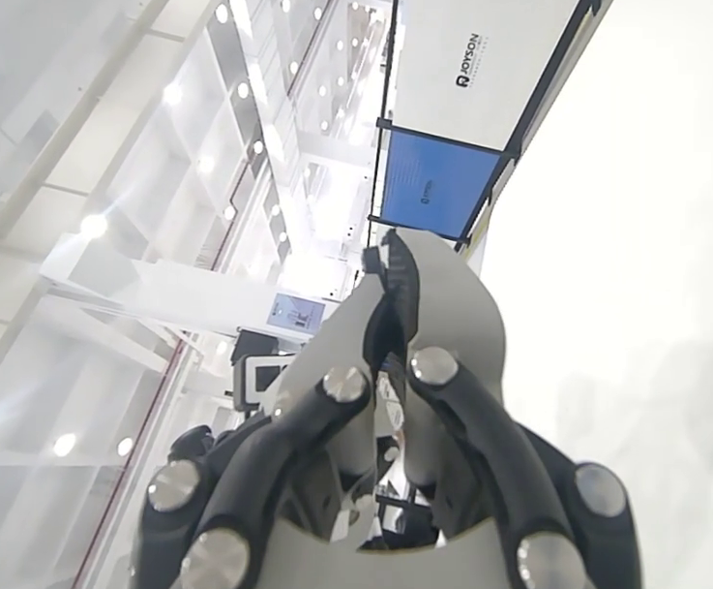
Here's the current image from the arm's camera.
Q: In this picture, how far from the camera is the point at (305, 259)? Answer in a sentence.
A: Looking through the camera, the point at (305, 259) is about 7.99 meters away.
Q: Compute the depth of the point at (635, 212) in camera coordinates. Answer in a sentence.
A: The camera is separated from the point at (635, 212) by 0.27 meters.
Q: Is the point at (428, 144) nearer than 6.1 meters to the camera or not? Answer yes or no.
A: Yes
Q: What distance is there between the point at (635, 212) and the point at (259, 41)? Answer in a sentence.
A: In the real scene, the point at (635, 212) and the point at (259, 41) are separated by 8.62 meters, point to point.
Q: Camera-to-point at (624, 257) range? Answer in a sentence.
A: The point at (624, 257) has a depth from the camera of 0.27 meters.
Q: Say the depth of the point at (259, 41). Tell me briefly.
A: The point at (259, 41) sits 7.49 meters from the camera.
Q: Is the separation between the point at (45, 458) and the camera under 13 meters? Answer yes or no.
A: Yes
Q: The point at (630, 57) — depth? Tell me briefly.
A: The point at (630, 57) is at a depth of 0.32 meters.
